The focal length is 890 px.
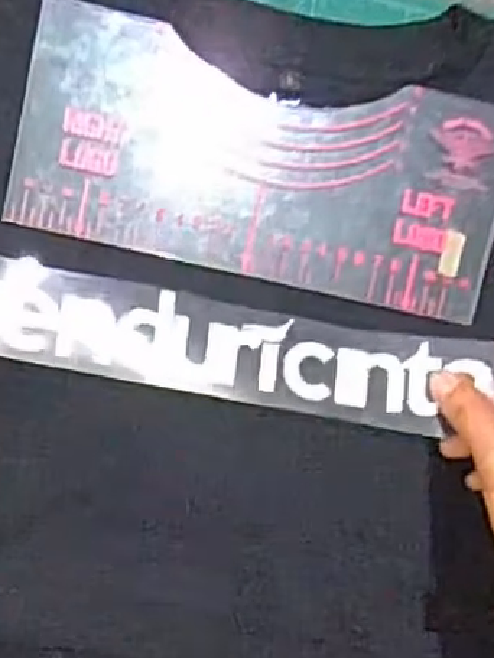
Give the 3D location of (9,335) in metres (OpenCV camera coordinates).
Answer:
(-0.121, 0.003, 0.447)

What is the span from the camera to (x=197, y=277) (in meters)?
0.479

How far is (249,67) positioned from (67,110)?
3.91 inches

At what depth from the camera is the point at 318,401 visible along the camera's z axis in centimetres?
48.4

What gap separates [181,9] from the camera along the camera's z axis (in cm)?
49.2

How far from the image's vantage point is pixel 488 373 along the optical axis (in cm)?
48.9

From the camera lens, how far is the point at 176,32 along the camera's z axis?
0.490 metres

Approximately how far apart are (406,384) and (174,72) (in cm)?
20.6

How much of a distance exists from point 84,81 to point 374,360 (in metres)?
0.211

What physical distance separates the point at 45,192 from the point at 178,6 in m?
0.119

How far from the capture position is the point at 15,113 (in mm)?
470

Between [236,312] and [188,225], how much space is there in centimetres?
5.2

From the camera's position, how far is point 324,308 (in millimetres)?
491

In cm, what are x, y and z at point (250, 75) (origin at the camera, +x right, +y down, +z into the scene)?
(0.0, -13.1, 49.6)

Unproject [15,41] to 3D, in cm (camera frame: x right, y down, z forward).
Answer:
(-11.9, -14.4, 47.0)

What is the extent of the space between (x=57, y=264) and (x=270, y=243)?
11.4 centimetres

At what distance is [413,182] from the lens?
1.647ft

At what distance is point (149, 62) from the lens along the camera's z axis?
19.11 inches
